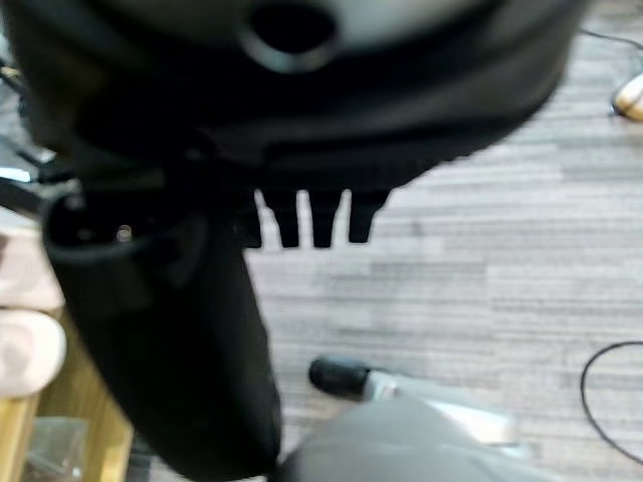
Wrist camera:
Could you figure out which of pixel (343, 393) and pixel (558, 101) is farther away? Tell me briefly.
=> Probably pixel (558, 101).
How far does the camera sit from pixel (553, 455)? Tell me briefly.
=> It's roughly 461 mm from the lens.
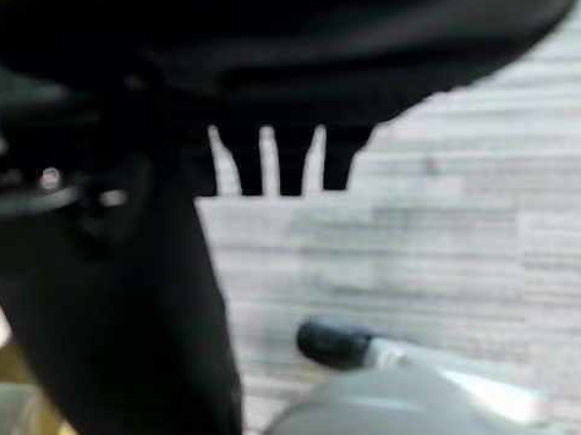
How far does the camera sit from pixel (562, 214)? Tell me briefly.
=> It's roughly 549 mm from the lens.
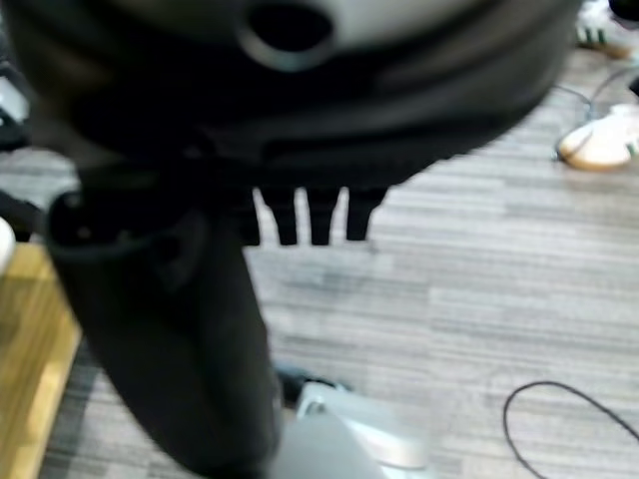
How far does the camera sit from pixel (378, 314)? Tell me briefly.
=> It's roughly 580 mm from the lens.
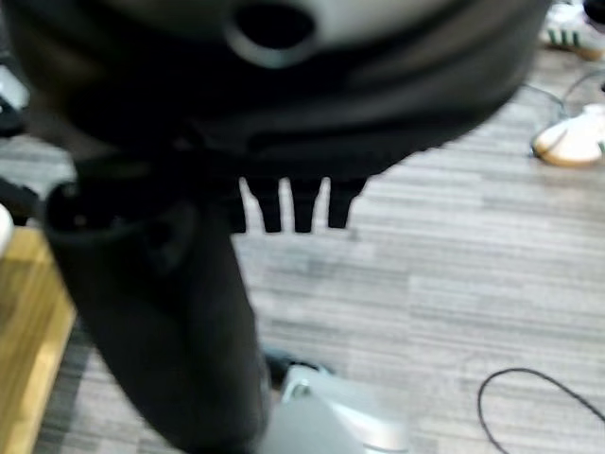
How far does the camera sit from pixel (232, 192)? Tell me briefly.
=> It's roughly 80 mm from the lens.
